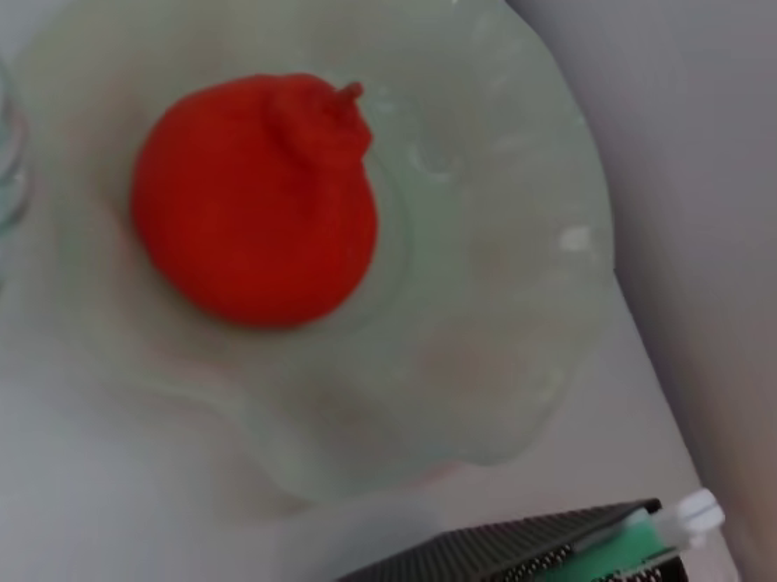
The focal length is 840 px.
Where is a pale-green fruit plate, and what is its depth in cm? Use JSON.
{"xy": [546, 262], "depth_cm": 34.0}
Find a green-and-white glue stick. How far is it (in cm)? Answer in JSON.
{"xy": [658, 532], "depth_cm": 21.7}
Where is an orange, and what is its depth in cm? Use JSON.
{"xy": [254, 220], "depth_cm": 26.5}
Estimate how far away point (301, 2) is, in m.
0.327
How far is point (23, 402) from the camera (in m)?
0.259
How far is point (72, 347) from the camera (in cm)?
27.2
